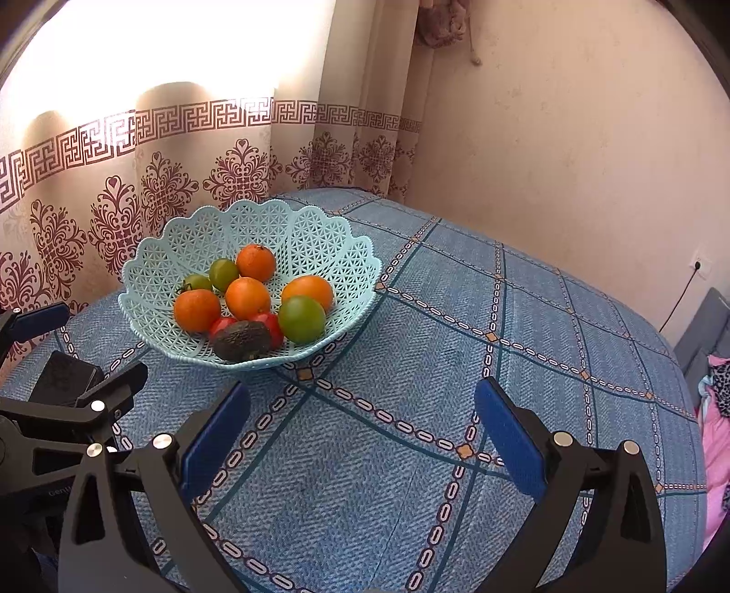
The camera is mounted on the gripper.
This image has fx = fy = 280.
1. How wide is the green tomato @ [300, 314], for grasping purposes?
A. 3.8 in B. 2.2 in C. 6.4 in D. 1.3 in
D. 1.3 in
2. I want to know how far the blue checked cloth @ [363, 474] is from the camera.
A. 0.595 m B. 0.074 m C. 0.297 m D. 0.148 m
D. 0.148 m
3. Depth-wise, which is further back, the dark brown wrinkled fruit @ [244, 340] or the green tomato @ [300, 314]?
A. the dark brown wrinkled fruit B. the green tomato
B. the green tomato
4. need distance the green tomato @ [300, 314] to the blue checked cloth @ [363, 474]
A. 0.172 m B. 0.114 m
B. 0.114 m
